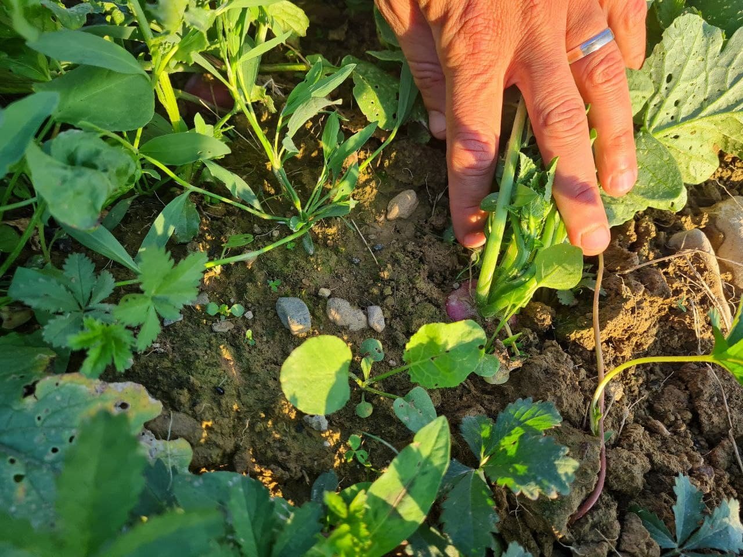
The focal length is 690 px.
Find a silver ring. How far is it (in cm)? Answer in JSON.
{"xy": [590, 45], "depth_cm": 29.9}
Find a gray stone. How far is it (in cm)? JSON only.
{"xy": [708, 261], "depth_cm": 31.2}
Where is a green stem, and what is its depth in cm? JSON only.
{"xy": [501, 207], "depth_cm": 27.6}
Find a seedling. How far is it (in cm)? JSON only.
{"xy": [421, 358], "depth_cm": 24.2}
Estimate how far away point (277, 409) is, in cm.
24.4
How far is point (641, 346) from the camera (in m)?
0.29
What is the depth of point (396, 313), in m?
0.28
